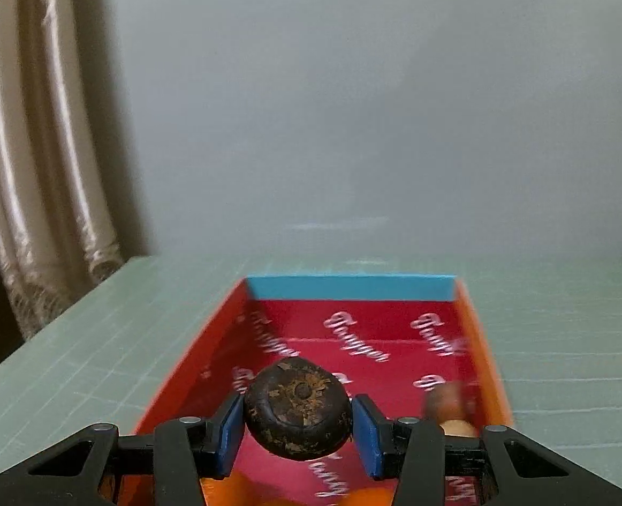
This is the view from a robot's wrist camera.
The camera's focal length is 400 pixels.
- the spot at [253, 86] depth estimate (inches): 20
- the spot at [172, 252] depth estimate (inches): 25
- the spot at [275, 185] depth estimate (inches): 21
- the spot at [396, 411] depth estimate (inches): 9
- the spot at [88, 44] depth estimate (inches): 21
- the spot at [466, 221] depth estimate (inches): 19
